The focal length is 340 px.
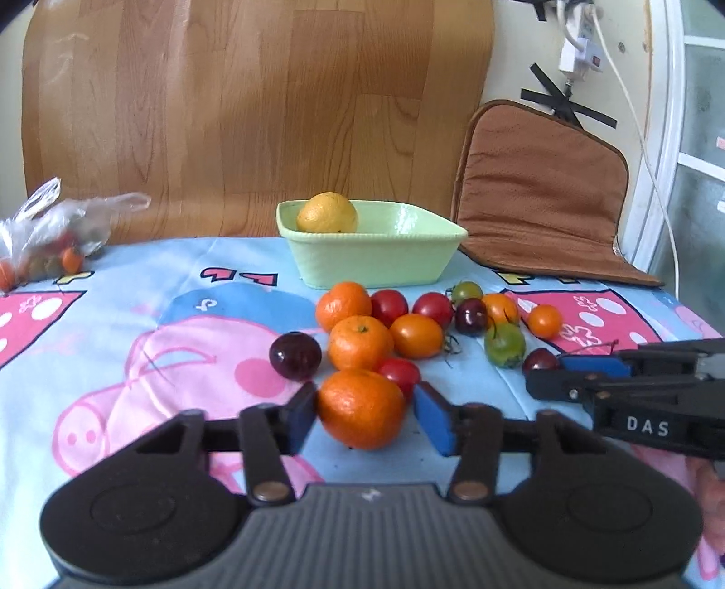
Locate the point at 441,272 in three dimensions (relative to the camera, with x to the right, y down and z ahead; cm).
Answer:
(6.8, -3.7, 31.9)

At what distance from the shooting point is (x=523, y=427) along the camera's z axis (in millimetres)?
90

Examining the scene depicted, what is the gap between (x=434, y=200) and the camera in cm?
47.6

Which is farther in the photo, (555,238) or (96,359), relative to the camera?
(555,238)

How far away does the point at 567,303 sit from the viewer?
12.17 inches

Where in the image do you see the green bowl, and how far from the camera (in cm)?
(376, 260), 27.6 cm

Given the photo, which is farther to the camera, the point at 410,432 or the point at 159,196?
the point at 159,196

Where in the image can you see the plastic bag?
(47, 240)

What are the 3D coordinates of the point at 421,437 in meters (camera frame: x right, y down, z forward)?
(0.025, 0.063, 0.159)

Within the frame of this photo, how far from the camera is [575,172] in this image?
1.490 ft

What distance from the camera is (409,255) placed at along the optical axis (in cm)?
28.1

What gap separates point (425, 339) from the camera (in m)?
0.205

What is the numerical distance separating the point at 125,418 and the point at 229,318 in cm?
11.1

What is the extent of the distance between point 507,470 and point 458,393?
0.058m

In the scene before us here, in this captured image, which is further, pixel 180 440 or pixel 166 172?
pixel 166 172

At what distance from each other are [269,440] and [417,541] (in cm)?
4.9

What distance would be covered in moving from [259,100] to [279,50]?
0.073 m

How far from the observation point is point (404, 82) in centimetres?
36.5

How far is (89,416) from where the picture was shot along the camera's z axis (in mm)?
133
